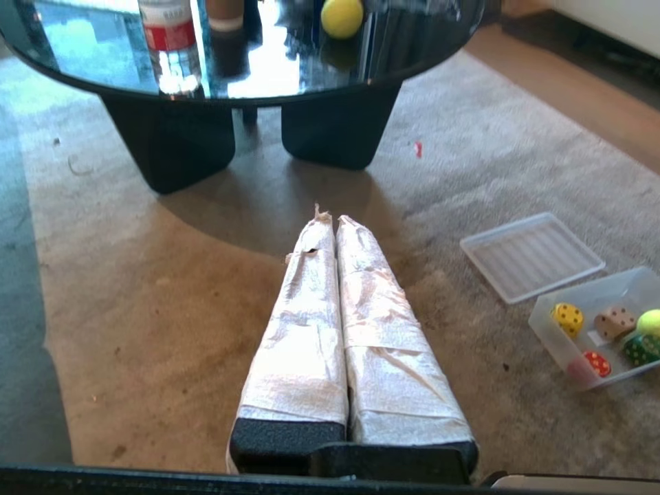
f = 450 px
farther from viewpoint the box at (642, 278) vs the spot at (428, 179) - The spot at (428, 179).
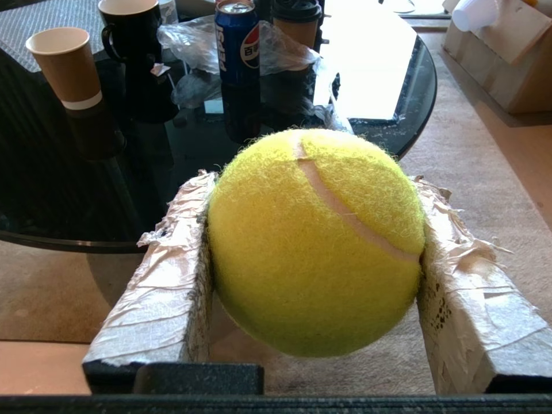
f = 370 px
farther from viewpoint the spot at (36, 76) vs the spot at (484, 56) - The spot at (484, 56).
